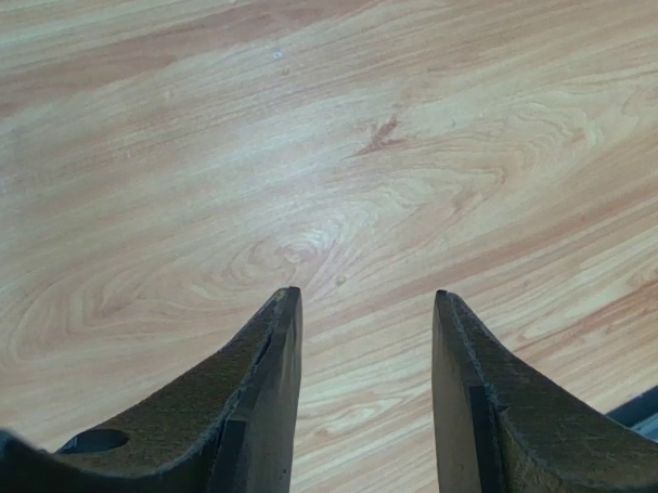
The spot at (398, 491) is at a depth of 37.2 cm.
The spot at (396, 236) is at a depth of 33.2 cm.
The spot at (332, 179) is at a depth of 31.3 cm.
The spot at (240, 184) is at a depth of 29.9 cm.
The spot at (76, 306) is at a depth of 28.9 cm.
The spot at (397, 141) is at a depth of 31.9 cm.
